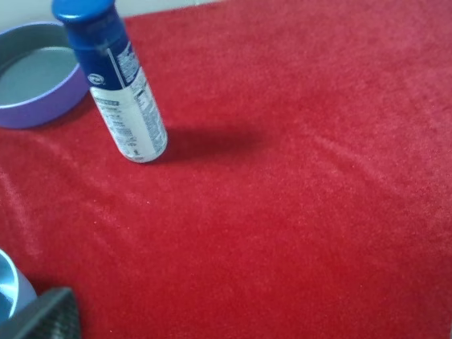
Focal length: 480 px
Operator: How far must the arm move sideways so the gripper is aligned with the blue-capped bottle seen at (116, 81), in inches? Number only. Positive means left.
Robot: +4.4
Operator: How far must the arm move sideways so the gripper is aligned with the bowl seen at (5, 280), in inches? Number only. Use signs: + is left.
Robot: +8.3
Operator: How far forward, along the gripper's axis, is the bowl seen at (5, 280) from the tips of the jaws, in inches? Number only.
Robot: 10.3
